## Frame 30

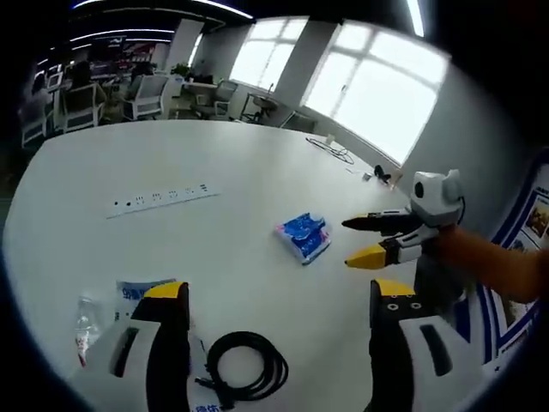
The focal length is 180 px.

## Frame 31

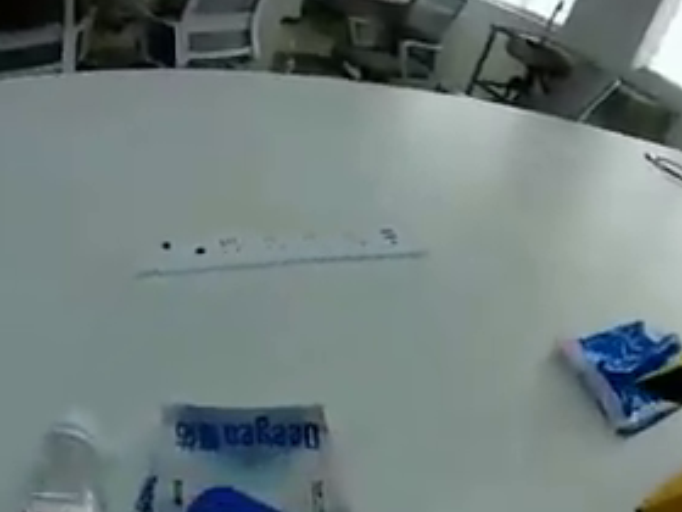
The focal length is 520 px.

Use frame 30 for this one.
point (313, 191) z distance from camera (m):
0.64
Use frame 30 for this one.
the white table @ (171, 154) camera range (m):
0.48
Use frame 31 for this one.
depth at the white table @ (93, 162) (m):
0.56
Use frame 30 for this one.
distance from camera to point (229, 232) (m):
0.36
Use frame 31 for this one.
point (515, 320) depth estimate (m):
0.46
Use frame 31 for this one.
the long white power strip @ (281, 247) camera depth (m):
0.49
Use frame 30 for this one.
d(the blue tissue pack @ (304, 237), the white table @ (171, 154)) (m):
0.46
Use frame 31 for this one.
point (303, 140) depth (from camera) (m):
0.71
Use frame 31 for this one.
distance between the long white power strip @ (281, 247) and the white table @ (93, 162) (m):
0.28
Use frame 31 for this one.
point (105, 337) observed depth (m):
0.35
